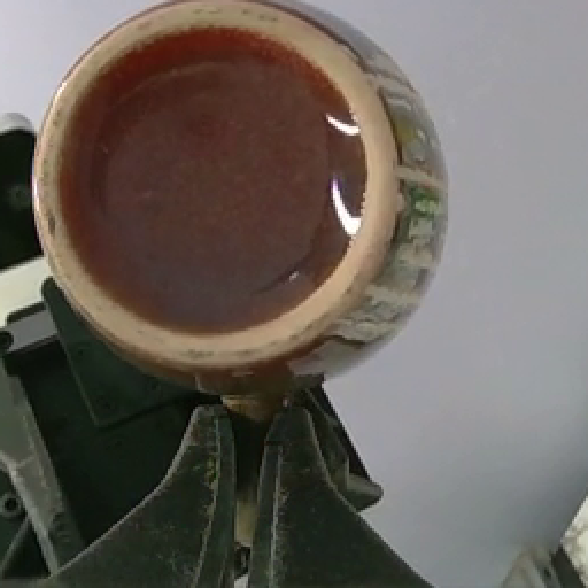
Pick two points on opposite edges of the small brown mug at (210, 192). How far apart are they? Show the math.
Real span ≈ 4.8 cm
Opposite edges: (35, 192), (444, 192)
Span in the image = 444 - 35 = 409 px
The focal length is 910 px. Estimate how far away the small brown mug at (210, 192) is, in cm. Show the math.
Depth = focal length × real span / span in the image = 910 × 4.8 / 409 = 10.7 cm
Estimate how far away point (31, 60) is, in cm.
66.6
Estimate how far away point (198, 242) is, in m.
0.10
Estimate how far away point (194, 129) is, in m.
0.10
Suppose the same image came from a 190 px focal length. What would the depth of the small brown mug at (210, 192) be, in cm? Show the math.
Depth = focal length × real span / span in the image = 190 × 4.8 / 409 = 2.2 cm
